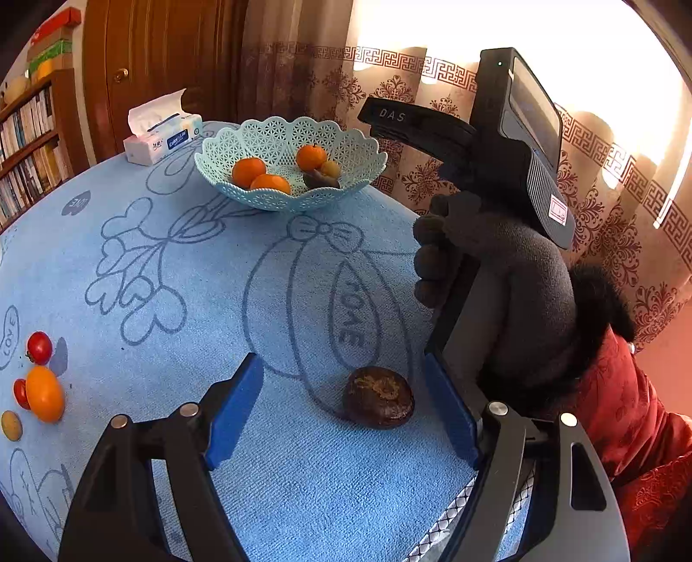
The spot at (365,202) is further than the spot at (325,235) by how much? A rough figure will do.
5 cm

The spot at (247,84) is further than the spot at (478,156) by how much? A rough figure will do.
70 cm

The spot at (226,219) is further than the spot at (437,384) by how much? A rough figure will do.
16 cm

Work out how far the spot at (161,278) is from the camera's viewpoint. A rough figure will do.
19 cm

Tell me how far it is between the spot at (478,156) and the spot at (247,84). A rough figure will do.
113 cm

